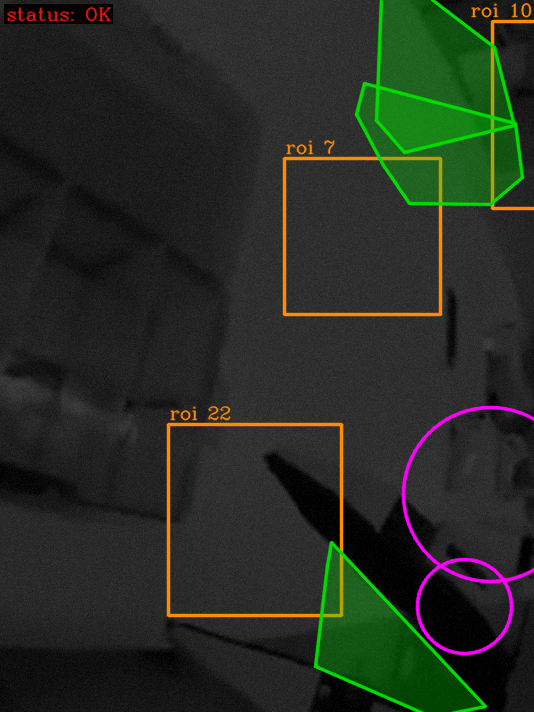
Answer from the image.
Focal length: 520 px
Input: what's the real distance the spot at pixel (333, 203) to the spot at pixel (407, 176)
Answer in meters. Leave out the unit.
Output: 0.259
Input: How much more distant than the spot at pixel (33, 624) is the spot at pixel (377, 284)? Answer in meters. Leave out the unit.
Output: 0.328
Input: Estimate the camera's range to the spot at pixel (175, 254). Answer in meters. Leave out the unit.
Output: 0.243
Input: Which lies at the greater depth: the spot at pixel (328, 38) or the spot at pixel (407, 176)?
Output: spot at pixel (407, 176)
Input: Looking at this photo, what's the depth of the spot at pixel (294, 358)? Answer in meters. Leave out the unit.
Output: 0.397
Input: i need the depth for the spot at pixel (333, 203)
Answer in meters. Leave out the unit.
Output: 0.473
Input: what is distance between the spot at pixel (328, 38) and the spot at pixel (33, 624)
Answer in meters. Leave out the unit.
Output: 0.616
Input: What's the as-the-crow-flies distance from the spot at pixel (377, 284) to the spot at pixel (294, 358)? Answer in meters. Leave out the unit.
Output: 0.186
